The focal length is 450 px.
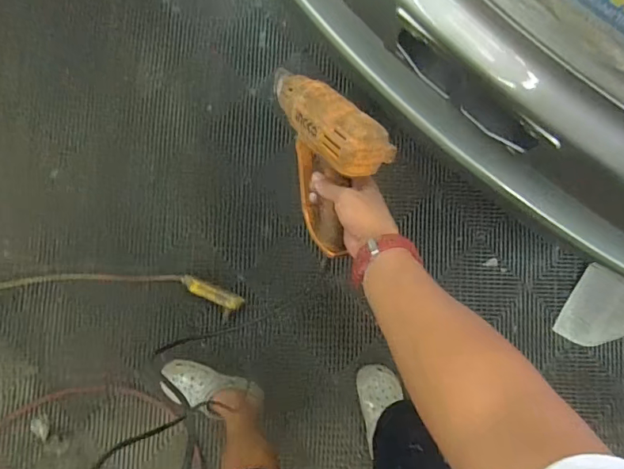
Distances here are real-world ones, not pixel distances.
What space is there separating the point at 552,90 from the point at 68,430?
1420 millimetres

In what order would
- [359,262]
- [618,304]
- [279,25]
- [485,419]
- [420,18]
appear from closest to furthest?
[485,419]
[359,262]
[420,18]
[618,304]
[279,25]

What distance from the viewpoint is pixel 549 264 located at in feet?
4.412

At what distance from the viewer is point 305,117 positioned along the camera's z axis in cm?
56.6

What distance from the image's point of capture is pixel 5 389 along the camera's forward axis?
1.293 m

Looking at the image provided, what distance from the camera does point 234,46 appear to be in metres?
1.454

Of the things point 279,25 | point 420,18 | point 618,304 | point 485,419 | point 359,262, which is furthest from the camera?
point 279,25

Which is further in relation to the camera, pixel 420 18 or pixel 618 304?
pixel 618 304

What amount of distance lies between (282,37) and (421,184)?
63.3 cm

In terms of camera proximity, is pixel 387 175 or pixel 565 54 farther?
pixel 387 175

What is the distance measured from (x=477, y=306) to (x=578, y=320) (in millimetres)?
280

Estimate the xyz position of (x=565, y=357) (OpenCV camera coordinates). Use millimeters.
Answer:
(758, 369, 1359)

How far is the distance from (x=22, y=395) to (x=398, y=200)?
122.5cm

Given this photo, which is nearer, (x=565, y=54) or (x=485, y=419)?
(x=485, y=419)

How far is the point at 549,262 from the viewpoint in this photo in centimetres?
134.5

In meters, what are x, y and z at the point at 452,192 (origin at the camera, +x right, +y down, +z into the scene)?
(0.422, -0.127, 1.362)

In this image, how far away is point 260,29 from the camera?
4.699 ft

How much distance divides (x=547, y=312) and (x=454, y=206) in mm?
422

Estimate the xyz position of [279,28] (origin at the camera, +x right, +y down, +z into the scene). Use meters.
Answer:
(-0.100, -0.644, 1.416)

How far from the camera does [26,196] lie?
140.2 cm

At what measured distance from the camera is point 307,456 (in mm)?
1323

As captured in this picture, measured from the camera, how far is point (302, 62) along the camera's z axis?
1420mm

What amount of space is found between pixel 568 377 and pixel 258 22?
1.446 metres
